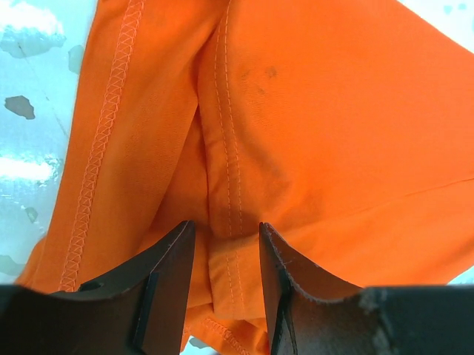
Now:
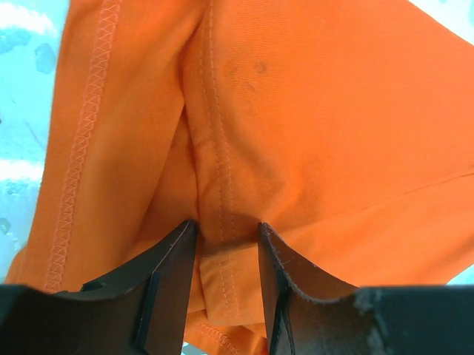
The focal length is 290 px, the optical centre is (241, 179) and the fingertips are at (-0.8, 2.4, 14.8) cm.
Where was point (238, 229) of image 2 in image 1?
[245, 225]
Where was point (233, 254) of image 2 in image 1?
[241, 250]
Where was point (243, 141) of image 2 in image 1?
[252, 142]
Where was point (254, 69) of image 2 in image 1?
[264, 74]
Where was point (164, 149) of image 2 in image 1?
[178, 148]
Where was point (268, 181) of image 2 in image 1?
[275, 180]
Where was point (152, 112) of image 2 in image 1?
[168, 112]
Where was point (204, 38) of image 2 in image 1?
[219, 44]
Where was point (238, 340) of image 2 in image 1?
[242, 335]
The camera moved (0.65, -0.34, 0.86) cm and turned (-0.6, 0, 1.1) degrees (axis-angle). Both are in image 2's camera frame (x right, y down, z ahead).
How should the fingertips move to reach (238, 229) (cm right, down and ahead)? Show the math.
Match in image 1: (245, 225)
Lens distortion: small
Corrected for the turn = (245, 225) rotated by (0.6, 0, -1.1) degrees = (246, 222)
Parallax in x = 246 − 238 = 8 px, too small to triangulate
Depth by eye ≈ 15.5 cm
Right of the camera = (x − centre x) × depth / focal length = (238 − 241) × 15.5 / 290 = -0.2 cm
Down from the camera = (y − centre y) × depth / focal length = (229 − 179) × 15.5 / 290 = 2.7 cm
Offset = (right, down, depth) − fingertips = (-0.2, 2.7, 15.5) − (-0.8, 2.4, 14.8) = (0.6, 0.3, 0.7) cm
If I closed now, would that point be between the fingertips? yes
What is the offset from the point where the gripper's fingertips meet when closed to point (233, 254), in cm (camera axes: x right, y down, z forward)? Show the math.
Match in image 1: (241, 250)
Lens distortion: small
Corrected for the turn = (241, 250) rotated by (0.6, 0, -1.1) degrees = (242, 247)
Parallax in x = 242 − 233 = 9 px, too small to triangulate
Depth by eye ≈ 15.9 cm
Right of the camera = (x − centre x) × depth / focal length = (233 − 241) × 15.9 / 290 = -0.4 cm
Down from the camera = (y − centre y) × depth / focal length = (254 − 179) × 15.9 / 290 = 4.1 cm
Offset = (right, down, depth) − fingertips = (-0.4, 4.1, 15.9) − (-0.8, 2.4, 14.8) = (0.4, 1.7, 1.1) cm
If I closed now, would that point be between the fingertips? no
